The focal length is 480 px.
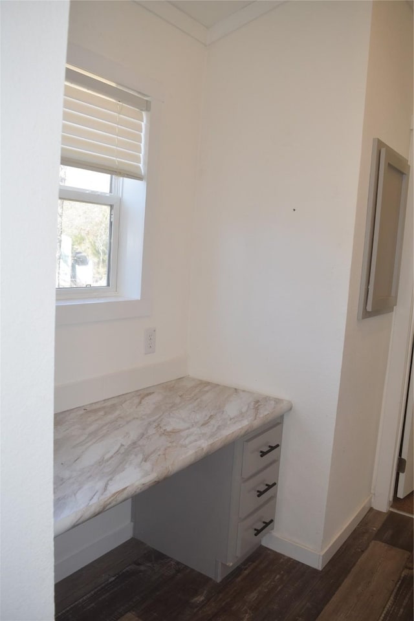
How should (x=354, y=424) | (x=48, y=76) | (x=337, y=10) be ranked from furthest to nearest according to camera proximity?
(x=354, y=424) → (x=337, y=10) → (x=48, y=76)

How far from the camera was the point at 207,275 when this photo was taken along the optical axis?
8.39 feet

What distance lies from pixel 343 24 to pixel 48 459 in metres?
2.12

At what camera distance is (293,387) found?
2.31 m

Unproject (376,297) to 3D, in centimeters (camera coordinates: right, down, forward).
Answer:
(83, -7, 234)

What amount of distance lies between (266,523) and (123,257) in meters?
1.46

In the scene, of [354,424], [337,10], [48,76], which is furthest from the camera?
[354,424]

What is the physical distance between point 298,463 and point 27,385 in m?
1.79

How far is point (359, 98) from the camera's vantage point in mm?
2041

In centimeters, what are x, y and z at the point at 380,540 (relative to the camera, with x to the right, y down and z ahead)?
(92, 122, 253)

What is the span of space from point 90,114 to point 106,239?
1.83 feet

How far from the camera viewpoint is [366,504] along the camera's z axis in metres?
2.80

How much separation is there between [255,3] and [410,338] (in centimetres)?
193

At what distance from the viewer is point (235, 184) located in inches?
95.4

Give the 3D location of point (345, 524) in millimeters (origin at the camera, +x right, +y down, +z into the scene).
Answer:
(733, 1133, 2520)

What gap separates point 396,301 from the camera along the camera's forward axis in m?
2.67

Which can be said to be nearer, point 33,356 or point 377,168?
point 33,356

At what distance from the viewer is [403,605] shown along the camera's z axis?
2.05 metres

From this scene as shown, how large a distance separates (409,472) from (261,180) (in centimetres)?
204

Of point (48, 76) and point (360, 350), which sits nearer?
point (48, 76)

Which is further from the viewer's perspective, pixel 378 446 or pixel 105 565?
pixel 378 446

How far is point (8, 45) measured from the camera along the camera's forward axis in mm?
738

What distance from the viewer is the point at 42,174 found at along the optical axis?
31.2 inches
